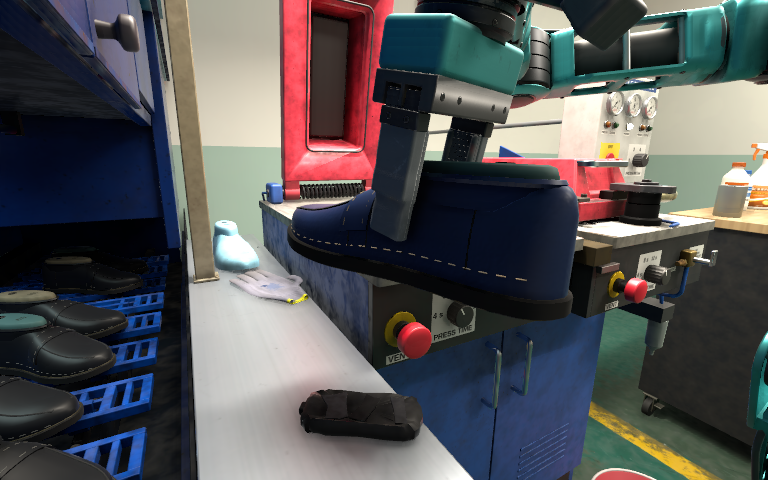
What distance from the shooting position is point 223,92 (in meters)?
1.696

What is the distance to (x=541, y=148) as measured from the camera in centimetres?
283.9

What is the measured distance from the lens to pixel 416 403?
0.332 metres

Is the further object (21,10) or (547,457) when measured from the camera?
(547,457)

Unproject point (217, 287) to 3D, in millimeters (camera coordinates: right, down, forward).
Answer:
(-305, 87, 651)

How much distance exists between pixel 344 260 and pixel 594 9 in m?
0.210

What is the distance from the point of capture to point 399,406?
0.326 metres

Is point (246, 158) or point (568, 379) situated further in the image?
point (246, 158)

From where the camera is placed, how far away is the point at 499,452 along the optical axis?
2.909 feet

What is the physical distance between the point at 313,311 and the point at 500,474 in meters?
0.728

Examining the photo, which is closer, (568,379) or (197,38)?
(568,379)

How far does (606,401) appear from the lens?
5.231ft

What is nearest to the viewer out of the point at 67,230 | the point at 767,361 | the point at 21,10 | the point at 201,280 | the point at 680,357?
the point at 21,10

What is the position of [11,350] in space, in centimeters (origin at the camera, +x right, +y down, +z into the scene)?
(-61.9, 18.4, 59.1)

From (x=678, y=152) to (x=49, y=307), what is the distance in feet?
12.088

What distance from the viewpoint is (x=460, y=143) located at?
277 mm

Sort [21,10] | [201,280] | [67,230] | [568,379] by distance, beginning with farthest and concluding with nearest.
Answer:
[67,230] > [568,379] > [201,280] > [21,10]

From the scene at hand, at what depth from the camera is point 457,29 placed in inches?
7.39

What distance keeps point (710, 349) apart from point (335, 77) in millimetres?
1611

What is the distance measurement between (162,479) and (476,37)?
0.740 m

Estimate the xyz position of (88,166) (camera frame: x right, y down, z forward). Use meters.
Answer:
(-0.679, -0.169, 0.817)

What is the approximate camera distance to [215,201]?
5.826ft

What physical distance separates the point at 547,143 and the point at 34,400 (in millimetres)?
3139
